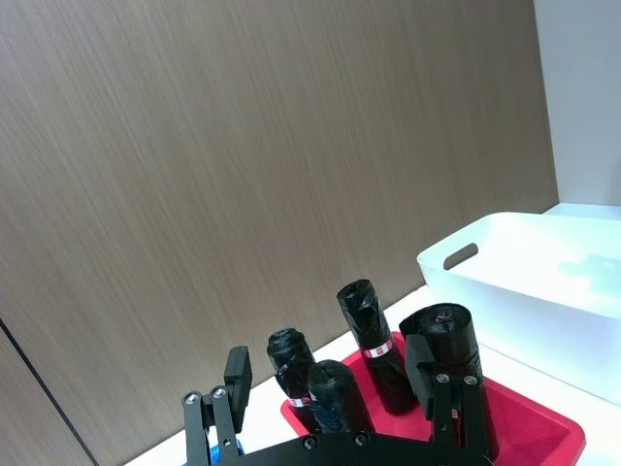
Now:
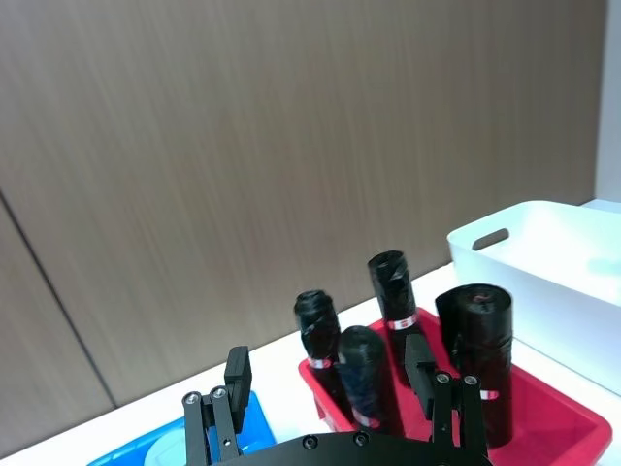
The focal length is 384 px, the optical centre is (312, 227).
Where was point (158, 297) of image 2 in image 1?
[137, 354]
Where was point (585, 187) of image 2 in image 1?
[548, 193]
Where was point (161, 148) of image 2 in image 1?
[126, 206]
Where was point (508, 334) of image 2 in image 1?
[474, 350]
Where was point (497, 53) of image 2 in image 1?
[441, 80]
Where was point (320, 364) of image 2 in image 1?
[300, 403]
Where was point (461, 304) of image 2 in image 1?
[424, 326]
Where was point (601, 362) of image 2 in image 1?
[573, 365]
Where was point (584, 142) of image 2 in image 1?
[539, 151]
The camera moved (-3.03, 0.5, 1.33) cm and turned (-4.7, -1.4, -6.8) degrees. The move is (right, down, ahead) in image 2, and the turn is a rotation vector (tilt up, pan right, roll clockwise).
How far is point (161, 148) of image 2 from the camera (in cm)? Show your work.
Same point in image 1: (126, 206)
Lens distortion: small
Without the rotation = (126, 206) rotated by (4.7, 1.4, 6.8) degrees = (141, 153)
Shift in x = 141 - 161 = -20 px
Pixels from centre = 141 - 312 = -171 px
Depth = (focal length · move right - pixels from centre · move ahead) / shift = (384 · (-3.03) - (-171) · 1.33) / (-20) = (-1163.52 - (-227.43)) / (-20) = -936.09 / (-20) = 46.8 cm
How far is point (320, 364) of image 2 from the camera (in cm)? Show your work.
Same point in image 1: (300, 403)
Lens distortion: small
Without the rotation = (300, 403) rotated by (4.7, 1.4, 6.8) degrees = (291, 364)
Shift in x = 291 - 320 = -29 px
Pixels from centre = 291 - 312 = -21 px
Depth = (focal length · move right - pixels from centre · move ahead) / shift = (384 · (-3.03) - (-21) · 1.33) / (-29) = (-1163.52 - (-27.93)) / (-29) = -1135.59 / (-29) = 39.2 cm
